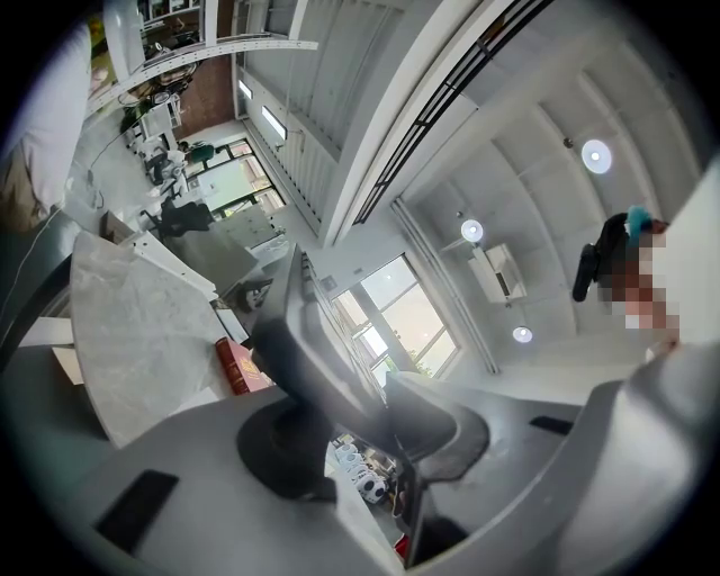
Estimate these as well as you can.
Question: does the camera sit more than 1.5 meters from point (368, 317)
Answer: yes

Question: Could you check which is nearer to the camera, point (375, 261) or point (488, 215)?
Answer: point (488, 215)

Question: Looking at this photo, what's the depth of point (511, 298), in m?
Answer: 1.78 meters

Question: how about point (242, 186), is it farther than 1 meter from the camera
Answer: yes

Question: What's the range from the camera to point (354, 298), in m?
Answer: 2.72 meters

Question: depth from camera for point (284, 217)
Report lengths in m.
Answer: 2.45 meters

